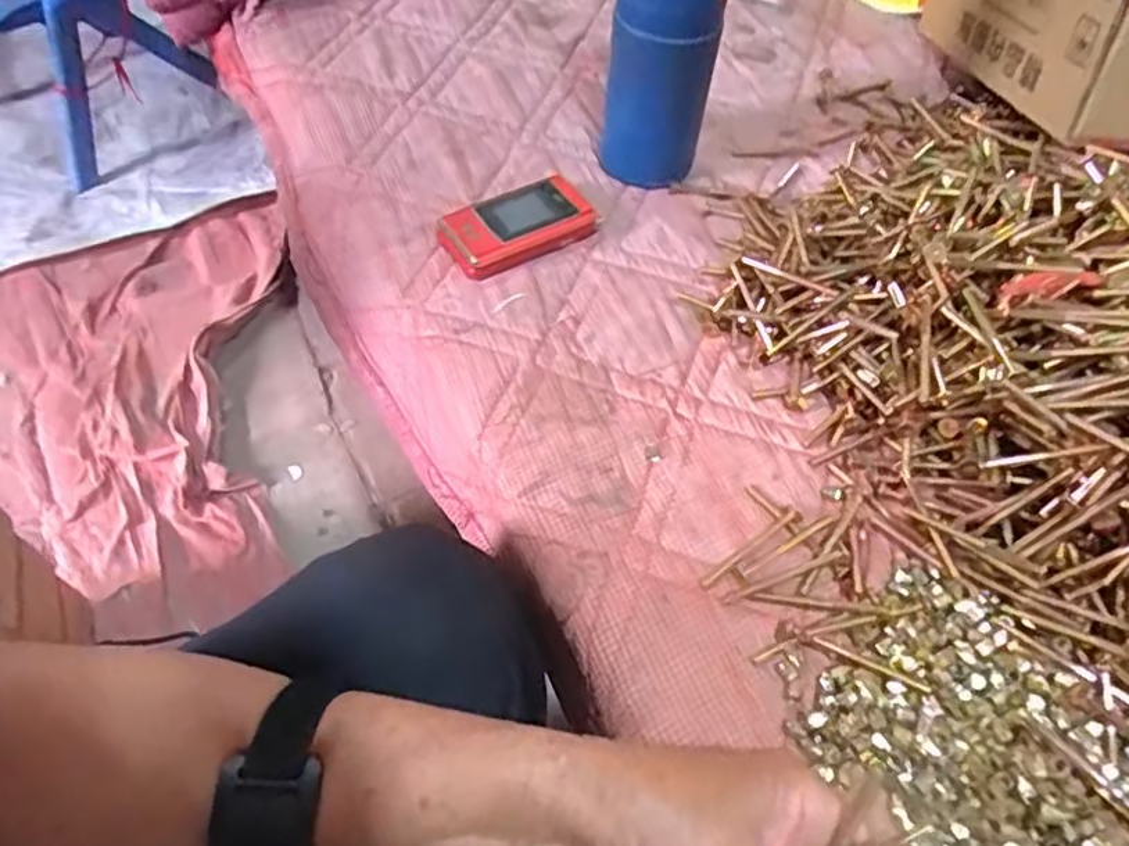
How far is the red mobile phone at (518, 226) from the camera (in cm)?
55.5
